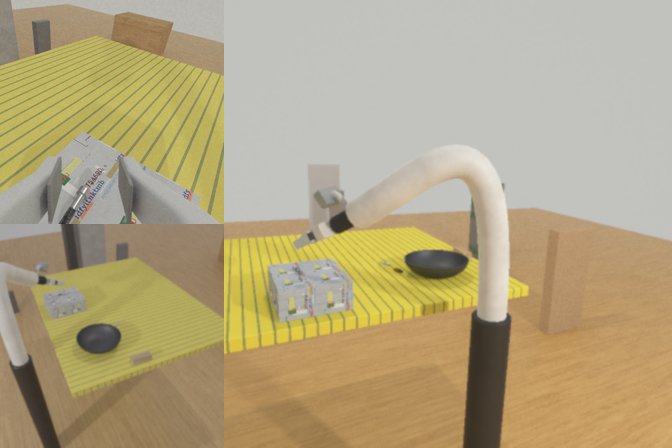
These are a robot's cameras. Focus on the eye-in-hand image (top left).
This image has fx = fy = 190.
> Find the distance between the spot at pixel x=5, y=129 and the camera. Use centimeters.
Roughly 33.5 cm
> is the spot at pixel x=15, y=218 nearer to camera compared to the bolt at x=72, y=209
Yes
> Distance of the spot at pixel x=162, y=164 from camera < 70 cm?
Yes
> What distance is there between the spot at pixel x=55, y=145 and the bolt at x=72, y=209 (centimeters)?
Roughly 17.3 cm
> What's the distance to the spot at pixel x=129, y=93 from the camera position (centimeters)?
Roughly 50.6 cm
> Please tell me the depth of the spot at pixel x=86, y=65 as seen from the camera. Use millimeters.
Roughly 603 mm
